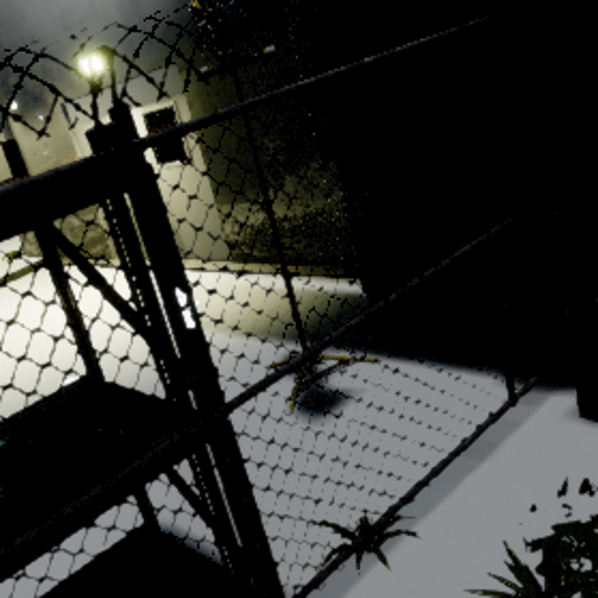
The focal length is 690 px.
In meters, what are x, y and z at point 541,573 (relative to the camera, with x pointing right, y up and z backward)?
(0.96, -1.12, -2.90)

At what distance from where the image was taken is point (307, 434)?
444cm

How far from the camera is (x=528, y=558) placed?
3.08m

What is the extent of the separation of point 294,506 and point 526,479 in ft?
3.86

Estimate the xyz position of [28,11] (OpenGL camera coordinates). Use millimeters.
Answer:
(-3924, 4120, -9644)

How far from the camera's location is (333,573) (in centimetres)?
321

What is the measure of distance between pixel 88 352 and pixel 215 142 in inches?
200

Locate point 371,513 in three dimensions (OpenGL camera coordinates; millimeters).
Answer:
(324, -1021, -3276)

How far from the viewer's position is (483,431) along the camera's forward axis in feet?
12.9

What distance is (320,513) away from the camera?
3.65 meters

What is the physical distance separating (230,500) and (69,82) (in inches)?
338

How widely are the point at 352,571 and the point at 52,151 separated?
31.1 feet

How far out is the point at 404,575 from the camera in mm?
3108

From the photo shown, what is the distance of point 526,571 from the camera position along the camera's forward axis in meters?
2.90

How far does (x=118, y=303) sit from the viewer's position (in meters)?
2.93

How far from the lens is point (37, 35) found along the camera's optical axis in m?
9.73

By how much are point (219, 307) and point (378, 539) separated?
4385 millimetres

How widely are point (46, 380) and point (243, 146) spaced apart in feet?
11.1
